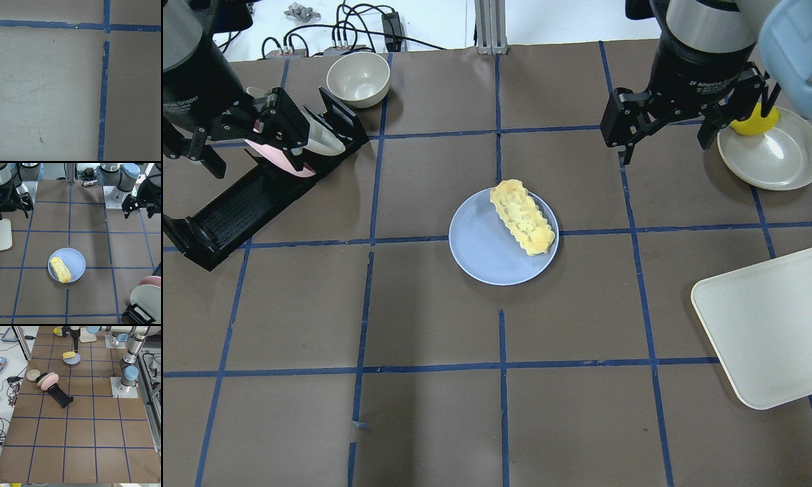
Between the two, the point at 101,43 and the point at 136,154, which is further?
the point at 136,154

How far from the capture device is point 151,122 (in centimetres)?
50.7

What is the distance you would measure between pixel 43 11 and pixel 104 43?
109 mm

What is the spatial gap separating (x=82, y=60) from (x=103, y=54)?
0.034 m

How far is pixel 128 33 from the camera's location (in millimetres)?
477

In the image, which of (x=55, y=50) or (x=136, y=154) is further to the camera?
(x=136, y=154)

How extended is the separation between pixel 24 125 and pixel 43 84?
0.078 metres

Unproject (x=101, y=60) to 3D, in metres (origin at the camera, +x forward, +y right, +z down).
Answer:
(0.486, 0.034, -0.032)

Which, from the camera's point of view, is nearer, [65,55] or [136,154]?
[65,55]

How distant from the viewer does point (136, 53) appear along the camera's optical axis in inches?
19.02

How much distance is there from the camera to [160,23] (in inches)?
18.62

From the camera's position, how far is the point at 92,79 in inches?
19.36

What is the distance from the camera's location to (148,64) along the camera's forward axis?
486 mm

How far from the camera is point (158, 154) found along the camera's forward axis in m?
0.518

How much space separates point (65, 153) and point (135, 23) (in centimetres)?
24.9

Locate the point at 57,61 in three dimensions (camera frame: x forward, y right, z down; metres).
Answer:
(0.486, -0.038, -0.030)

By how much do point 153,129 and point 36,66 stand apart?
224 millimetres

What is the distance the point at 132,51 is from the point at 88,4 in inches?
4.05

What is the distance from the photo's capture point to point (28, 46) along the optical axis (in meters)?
0.481

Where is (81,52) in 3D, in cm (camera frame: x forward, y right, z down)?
(48.3, 0.2, -4.5)

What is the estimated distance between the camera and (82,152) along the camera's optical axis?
518 millimetres
